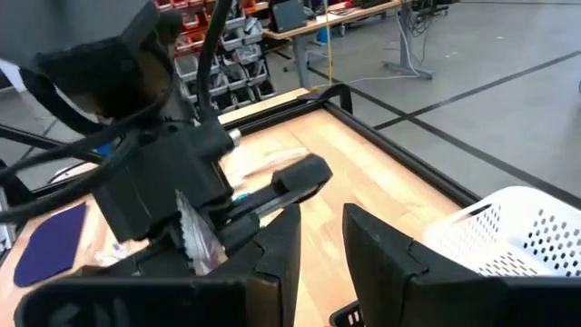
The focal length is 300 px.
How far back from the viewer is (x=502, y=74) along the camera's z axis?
8.571ft

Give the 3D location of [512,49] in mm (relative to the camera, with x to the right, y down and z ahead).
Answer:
(2296, -1195, 3011)

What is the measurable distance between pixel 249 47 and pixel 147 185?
2.229 meters

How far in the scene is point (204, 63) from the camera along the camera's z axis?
148mm

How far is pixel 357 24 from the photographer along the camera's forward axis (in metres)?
5.156

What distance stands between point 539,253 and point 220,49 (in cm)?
220.1

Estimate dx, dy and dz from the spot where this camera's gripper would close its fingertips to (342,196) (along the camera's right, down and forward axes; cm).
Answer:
(7.5, 3.5, 38.1)

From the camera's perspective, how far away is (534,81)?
2.395 meters

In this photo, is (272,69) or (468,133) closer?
(468,133)

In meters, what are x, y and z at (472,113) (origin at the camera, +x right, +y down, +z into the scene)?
(1.368, -0.389, 2.198)

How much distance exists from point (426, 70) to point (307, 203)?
290.3cm

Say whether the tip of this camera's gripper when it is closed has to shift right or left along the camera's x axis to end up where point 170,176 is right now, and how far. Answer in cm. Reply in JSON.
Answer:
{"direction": "left", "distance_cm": 6.2}

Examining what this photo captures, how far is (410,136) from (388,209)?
182.2 centimetres

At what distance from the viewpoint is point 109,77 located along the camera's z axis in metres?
0.132

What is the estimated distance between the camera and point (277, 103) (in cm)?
84.3

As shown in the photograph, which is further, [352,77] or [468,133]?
[352,77]

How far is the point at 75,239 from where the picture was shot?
53.6 cm

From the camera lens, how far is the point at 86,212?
601 millimetres

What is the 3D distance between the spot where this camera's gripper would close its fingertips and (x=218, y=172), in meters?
0.053

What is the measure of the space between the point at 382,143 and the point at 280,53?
14.294 feet

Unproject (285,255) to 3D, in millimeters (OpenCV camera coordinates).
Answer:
(-1, 20, 66)

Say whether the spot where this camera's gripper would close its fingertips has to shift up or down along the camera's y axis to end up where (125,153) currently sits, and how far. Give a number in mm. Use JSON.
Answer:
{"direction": "up", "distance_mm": 23}

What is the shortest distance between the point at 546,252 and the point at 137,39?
0.421 m

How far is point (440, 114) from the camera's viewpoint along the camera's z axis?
7.427ft

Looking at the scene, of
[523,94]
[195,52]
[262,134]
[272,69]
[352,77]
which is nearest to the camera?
[262,134]

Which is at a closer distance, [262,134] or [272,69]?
[262,134]

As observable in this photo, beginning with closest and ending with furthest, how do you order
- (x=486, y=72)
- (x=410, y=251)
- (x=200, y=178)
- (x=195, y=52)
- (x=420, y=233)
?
(x=410, y=251), (x=200, y=178), (x=420, y=233), (x=195, y=52), (x=486, y=72)
